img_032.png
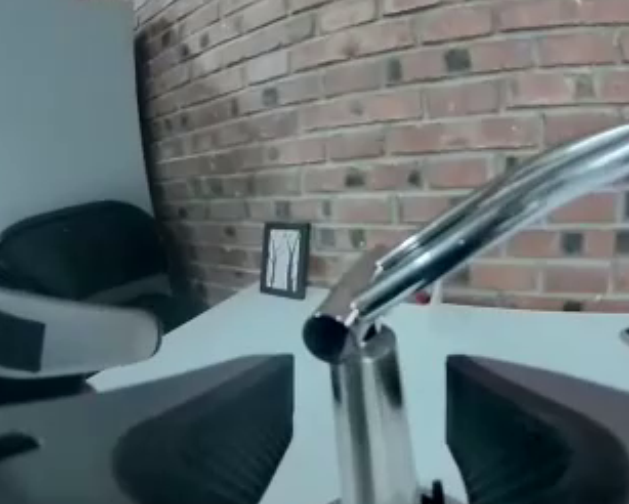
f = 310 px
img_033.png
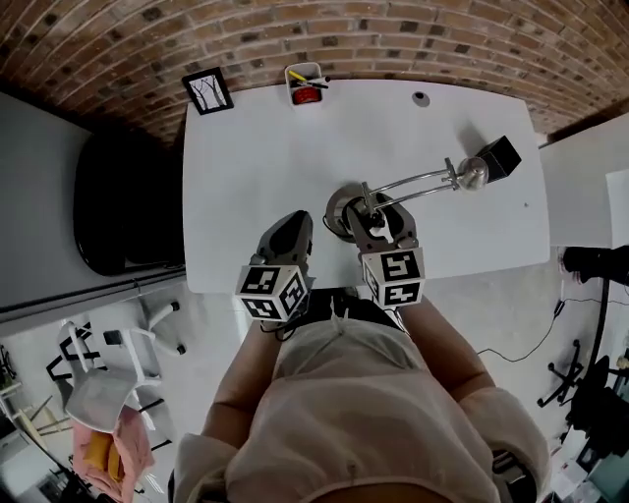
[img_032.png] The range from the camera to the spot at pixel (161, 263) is 0.76 m.
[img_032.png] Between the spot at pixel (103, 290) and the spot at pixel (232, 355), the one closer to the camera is the spot at pixel (232, 355).
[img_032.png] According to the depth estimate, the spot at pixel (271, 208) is 0.67 m from the camera.
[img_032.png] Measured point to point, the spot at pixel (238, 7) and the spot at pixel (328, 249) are 0.56 m apart.
